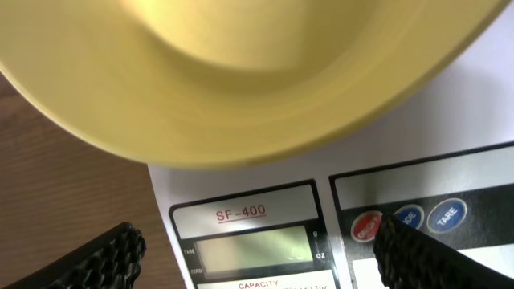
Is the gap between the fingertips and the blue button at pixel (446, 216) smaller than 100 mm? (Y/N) Y
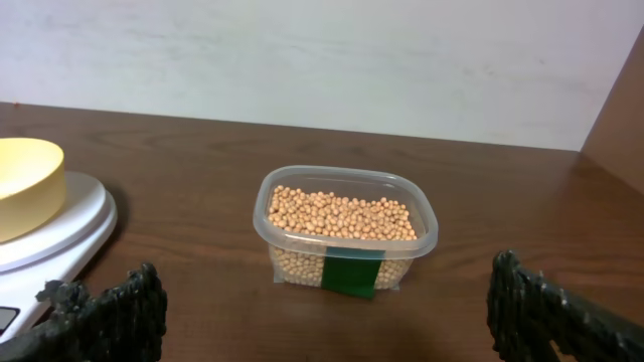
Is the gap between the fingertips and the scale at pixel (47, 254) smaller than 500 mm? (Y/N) Y
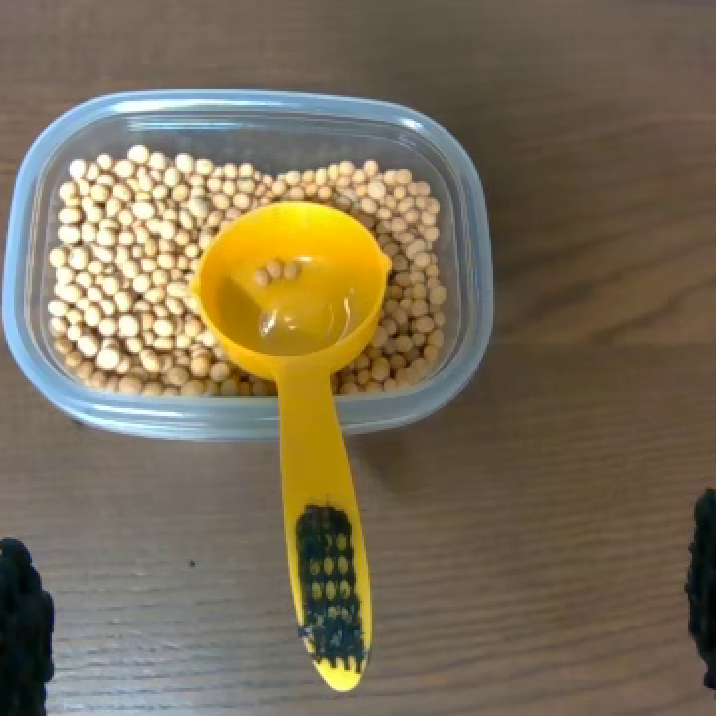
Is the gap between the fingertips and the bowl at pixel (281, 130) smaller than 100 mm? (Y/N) N
